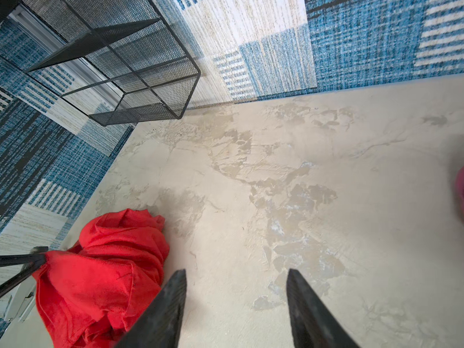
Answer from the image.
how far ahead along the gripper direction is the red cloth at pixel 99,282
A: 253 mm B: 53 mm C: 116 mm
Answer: C
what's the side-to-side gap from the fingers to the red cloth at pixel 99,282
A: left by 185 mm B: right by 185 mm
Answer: A
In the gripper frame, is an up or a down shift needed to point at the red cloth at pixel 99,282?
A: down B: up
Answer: A
